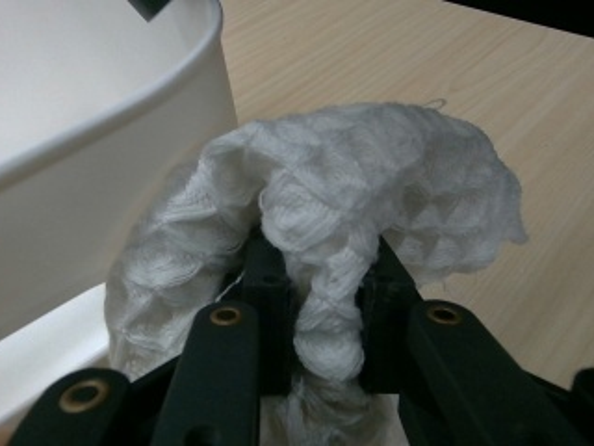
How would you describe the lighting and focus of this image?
The lighting is soft and rather dim, and the picture looks slightly soft and grainy.
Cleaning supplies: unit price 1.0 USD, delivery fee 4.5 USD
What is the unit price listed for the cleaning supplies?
1.0 USD
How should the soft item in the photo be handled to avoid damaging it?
Grip a fold of it firmly and lift gently so its loose threads don't snag.
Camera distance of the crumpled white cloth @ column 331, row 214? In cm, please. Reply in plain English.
I'd say 8.1 centimetres.
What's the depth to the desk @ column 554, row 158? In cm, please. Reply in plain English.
Estimated at 25.5 centimetres.
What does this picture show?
A black two-fingered gripper pinches a crumpled, textured white cloth above a light wood-grain surface, beside a white container.
